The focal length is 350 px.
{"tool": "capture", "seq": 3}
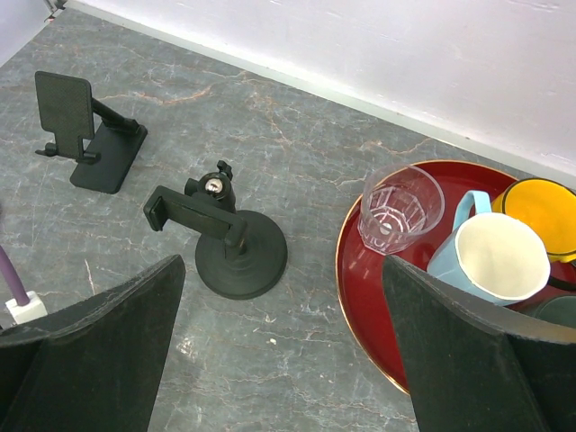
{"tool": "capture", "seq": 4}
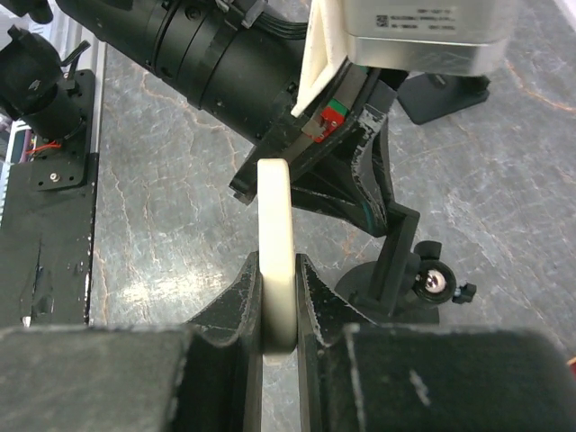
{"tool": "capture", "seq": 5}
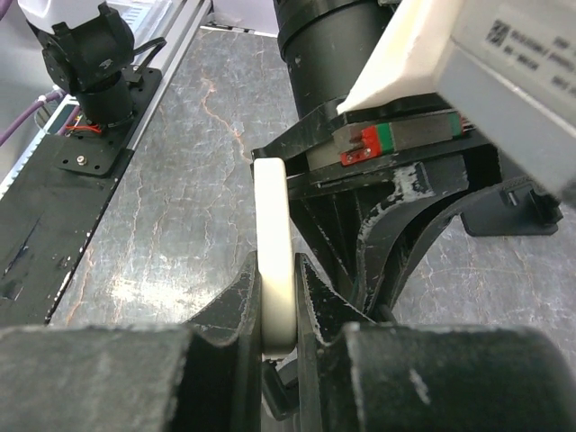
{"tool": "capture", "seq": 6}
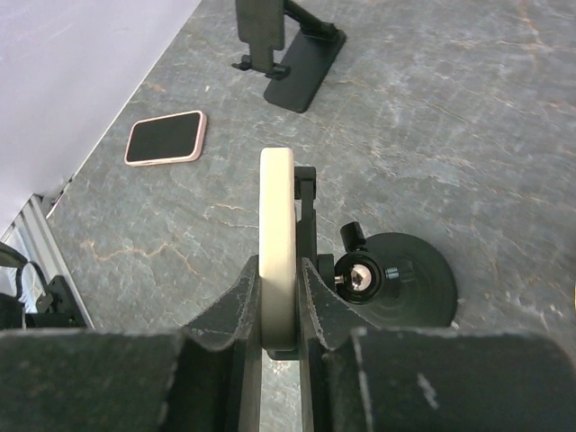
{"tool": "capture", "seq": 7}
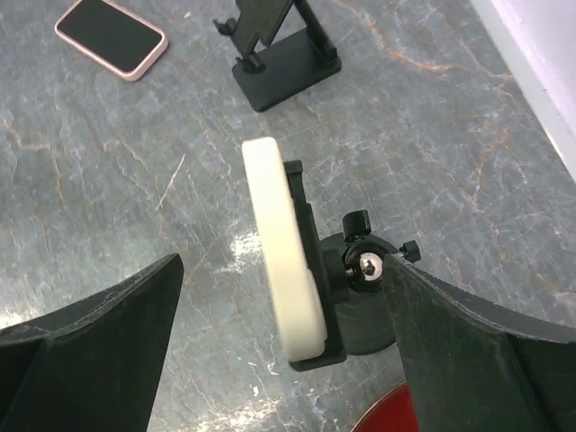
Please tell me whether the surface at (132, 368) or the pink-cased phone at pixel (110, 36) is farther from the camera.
The pink-cased phone at pixel (110, 36).
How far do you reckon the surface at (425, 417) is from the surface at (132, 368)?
3.5 inches.
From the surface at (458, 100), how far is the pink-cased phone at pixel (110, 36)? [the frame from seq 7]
16.8 inches.
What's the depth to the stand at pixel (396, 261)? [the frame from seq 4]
8.0 inches.
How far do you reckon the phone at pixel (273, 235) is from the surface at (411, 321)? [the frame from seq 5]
11.6 inches.
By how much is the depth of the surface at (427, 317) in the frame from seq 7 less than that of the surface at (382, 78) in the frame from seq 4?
1.6 inches.
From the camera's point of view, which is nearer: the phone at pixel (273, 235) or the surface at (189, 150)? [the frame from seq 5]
The phone at pixel (273, 235).
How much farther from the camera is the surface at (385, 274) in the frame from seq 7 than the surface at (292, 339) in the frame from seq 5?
1.3 inches.
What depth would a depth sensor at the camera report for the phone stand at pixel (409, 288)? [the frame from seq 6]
12.5 inches.
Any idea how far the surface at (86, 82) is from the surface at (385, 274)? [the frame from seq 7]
18.1 inches.
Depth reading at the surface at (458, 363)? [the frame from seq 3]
3.3 inches.
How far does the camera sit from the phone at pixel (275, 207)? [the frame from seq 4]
4.8 inches.
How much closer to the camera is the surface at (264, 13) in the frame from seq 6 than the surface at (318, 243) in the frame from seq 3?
3.5 inches.
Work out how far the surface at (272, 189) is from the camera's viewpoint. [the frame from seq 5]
5.1 inches.
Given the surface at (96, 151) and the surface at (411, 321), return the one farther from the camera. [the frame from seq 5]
The surface at (96, 151).
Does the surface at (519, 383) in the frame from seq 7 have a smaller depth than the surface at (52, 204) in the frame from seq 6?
Yes.
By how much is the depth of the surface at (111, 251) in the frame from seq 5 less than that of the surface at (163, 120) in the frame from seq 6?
6.3 inches.
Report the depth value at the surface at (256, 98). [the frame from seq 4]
5.9 inches.
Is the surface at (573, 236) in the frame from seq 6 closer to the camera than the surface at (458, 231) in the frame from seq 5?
Yes.
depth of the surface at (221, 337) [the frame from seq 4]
2.8 inches.
